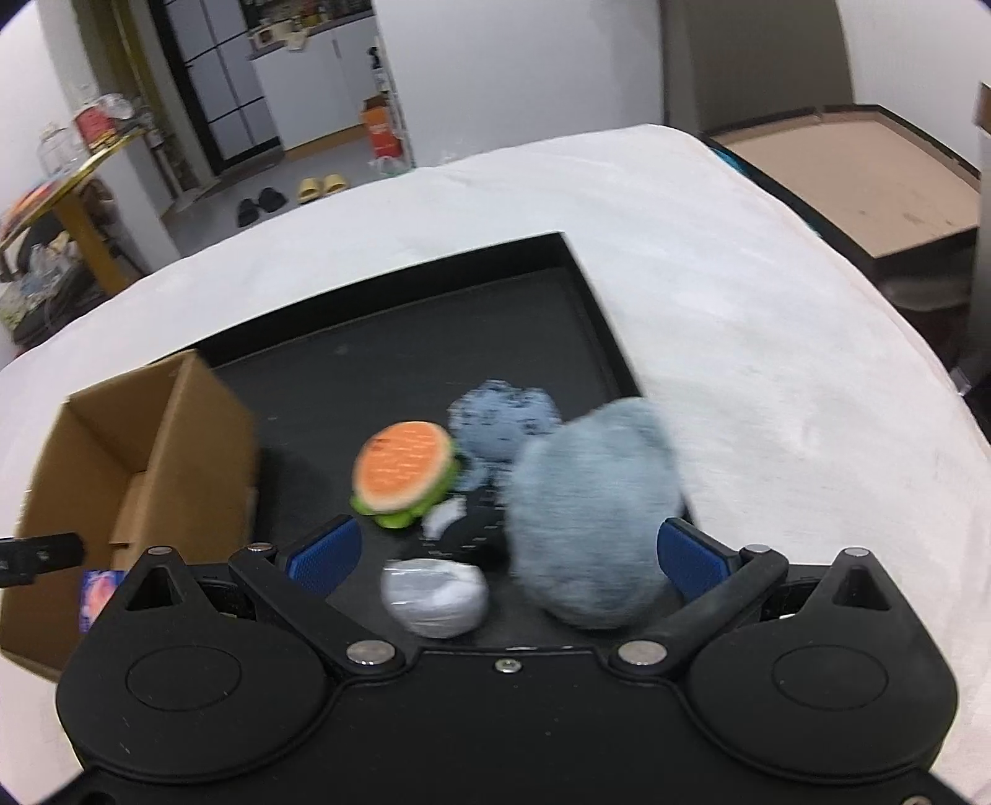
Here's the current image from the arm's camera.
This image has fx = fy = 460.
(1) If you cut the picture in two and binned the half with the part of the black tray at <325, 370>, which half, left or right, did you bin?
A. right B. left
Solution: B
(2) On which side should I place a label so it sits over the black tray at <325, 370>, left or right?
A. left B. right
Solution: A
